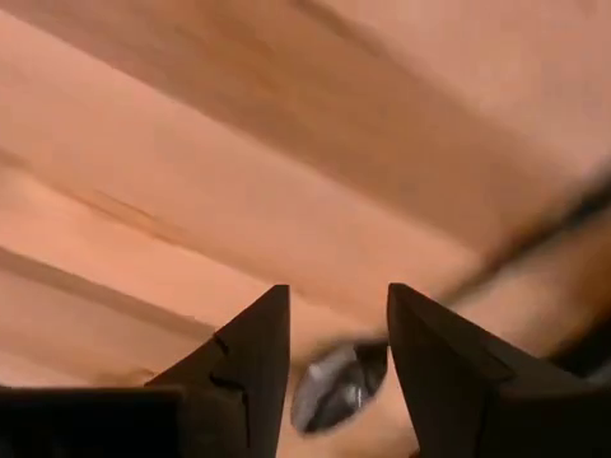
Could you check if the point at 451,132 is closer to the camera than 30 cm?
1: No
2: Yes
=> 2
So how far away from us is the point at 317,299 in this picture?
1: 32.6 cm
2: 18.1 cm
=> 2
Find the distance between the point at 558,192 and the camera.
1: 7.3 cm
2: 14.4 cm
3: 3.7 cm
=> 2
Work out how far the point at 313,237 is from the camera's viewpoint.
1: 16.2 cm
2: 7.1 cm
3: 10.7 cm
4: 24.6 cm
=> 1
